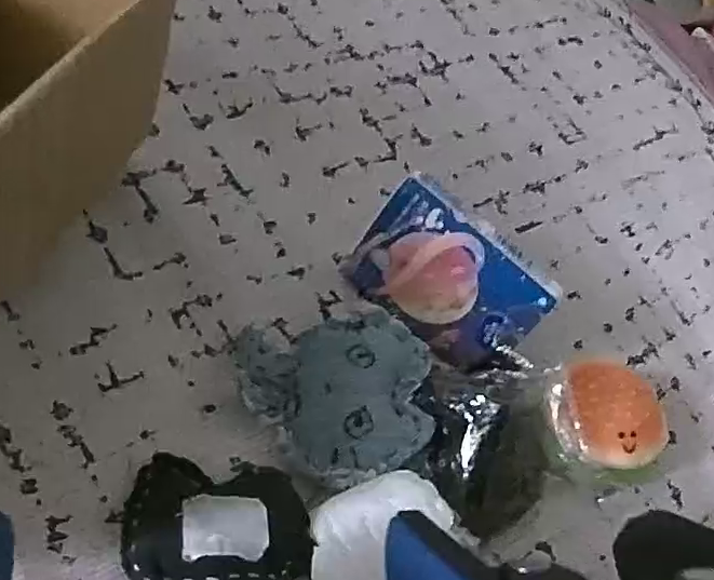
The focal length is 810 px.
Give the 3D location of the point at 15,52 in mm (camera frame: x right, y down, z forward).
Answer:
(-123, -90, 270)

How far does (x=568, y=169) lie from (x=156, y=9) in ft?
0.836

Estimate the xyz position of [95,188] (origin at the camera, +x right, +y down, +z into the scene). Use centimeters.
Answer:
(-8.9, -3.6, 26.5)

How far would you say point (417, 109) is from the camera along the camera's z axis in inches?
15.52

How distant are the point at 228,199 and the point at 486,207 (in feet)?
0.422

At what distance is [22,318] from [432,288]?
147mm

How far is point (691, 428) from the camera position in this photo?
354 mm

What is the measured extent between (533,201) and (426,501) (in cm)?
20.5

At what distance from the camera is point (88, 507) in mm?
224

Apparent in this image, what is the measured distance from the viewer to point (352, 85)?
1.265 ft

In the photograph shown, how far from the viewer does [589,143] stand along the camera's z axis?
1.427 ft

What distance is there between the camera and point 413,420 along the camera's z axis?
0.264 m

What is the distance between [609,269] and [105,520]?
27.2cm

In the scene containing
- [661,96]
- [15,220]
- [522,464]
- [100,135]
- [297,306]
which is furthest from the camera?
[661,96]

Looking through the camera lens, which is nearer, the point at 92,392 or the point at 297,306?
the point at 92,392

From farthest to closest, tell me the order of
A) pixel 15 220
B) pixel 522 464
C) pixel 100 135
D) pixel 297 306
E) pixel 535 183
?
pixel 535 183
pixel 297 306
pixel 522 464
pixel 100 135
pixel 15 220

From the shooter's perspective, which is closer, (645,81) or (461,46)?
(461,46)

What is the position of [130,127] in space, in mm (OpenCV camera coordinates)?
(-76, -56, 263)

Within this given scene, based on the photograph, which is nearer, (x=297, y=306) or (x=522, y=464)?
(x=522, y=464)

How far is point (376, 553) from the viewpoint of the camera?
0.223 m

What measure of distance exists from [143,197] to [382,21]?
0.632 feet

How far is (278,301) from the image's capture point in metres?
0.295

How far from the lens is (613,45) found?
1.645 feet
